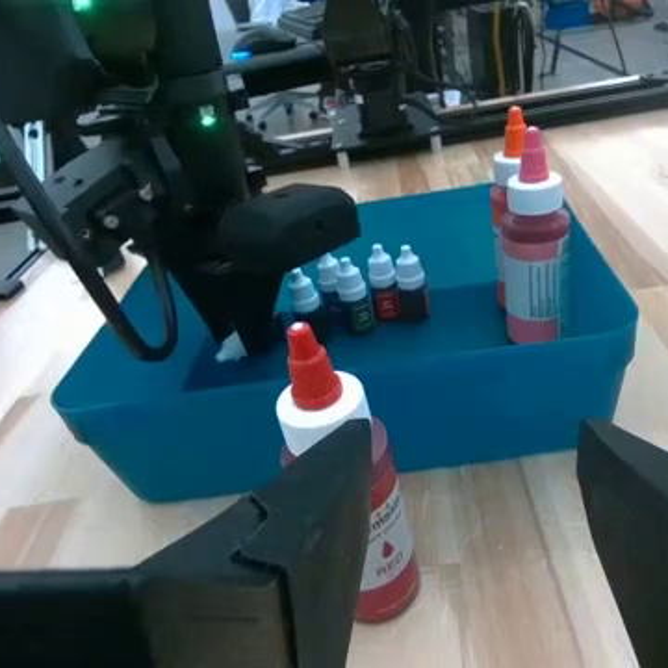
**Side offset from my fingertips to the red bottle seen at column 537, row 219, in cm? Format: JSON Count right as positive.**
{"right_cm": 4.8}

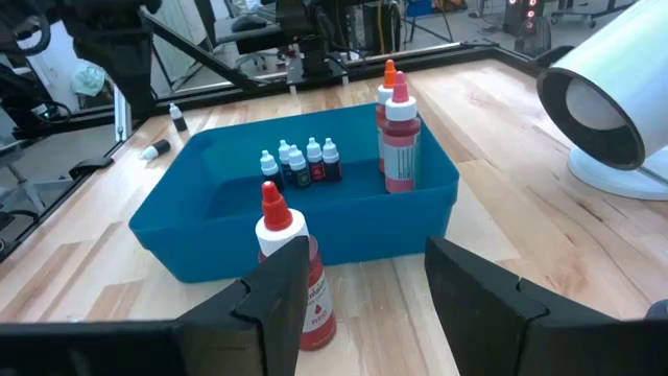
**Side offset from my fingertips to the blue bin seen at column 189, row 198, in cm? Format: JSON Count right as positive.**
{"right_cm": -15.8}

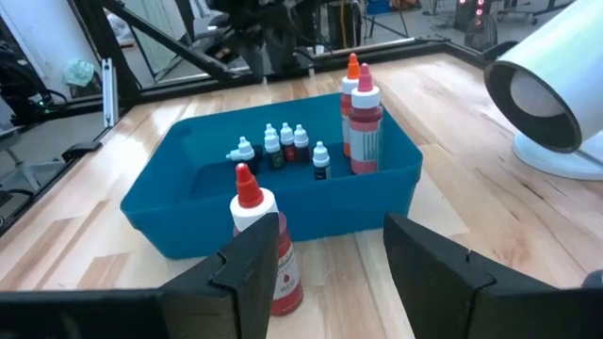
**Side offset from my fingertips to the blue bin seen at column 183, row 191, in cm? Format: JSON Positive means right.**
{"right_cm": -15.3}

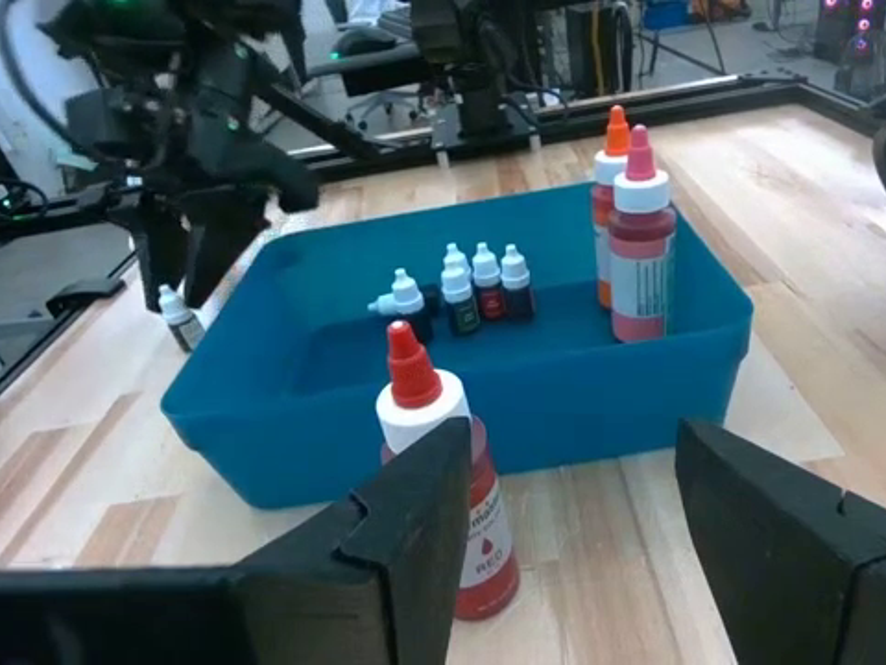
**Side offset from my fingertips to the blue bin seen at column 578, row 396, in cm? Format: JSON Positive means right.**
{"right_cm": 1.5}

